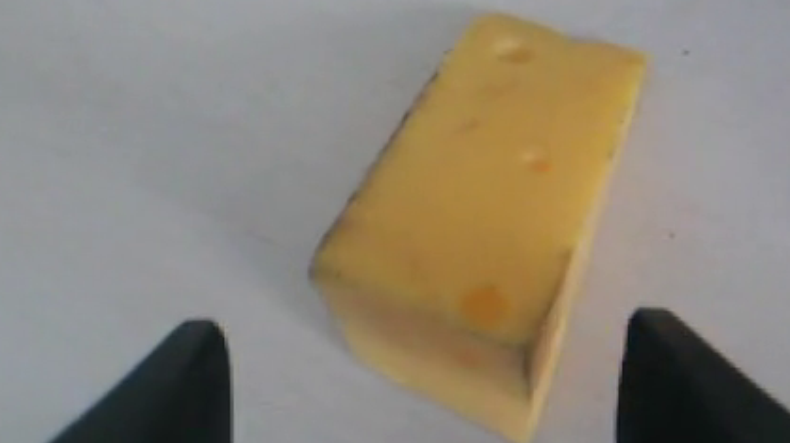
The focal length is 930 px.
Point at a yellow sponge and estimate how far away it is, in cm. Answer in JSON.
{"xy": [481, 219], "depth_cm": 13.1}
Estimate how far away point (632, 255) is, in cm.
16.0
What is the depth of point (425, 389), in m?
0.158
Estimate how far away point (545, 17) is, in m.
0.173
